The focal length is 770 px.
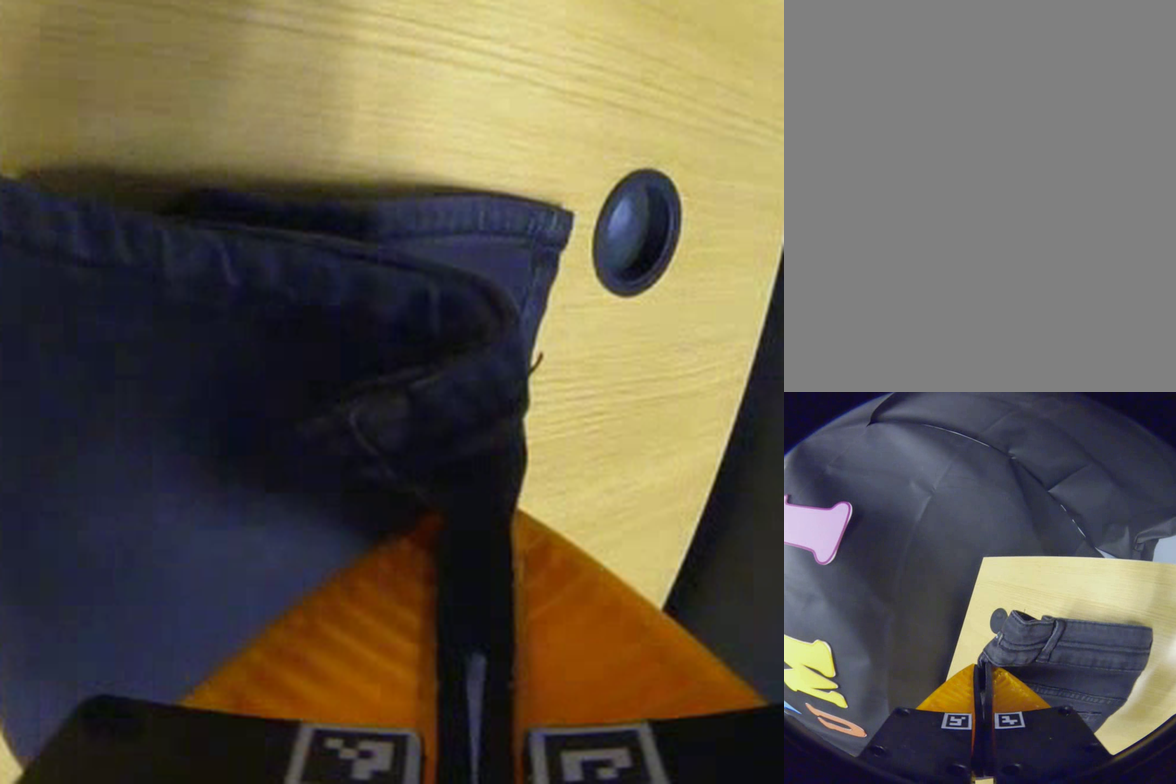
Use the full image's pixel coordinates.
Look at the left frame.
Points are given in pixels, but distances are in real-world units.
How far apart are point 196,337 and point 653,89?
0.752 feet

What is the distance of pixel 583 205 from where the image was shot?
0.290 metres

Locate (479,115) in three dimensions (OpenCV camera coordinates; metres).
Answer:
(0.030, -0.108, 0.243)

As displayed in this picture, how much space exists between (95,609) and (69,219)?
0.449ft

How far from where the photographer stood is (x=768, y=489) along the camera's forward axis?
450 mm

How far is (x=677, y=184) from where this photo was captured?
32.1 cm

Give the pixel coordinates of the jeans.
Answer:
(160, 424)

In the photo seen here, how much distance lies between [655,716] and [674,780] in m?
0.018

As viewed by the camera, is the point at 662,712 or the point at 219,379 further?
the point at 219,379

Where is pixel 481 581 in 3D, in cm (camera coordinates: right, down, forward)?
(1.5, 3.9, 12.9)

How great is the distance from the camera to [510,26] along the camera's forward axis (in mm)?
231

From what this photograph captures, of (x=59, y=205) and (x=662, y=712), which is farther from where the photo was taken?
(x=59, y=205)

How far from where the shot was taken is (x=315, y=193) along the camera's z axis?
0.222m

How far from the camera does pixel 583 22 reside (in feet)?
0.811

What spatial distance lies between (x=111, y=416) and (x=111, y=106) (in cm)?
9.4

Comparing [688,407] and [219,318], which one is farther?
[688,407]

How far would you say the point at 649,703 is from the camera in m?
0.090

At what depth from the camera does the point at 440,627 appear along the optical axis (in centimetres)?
11.6
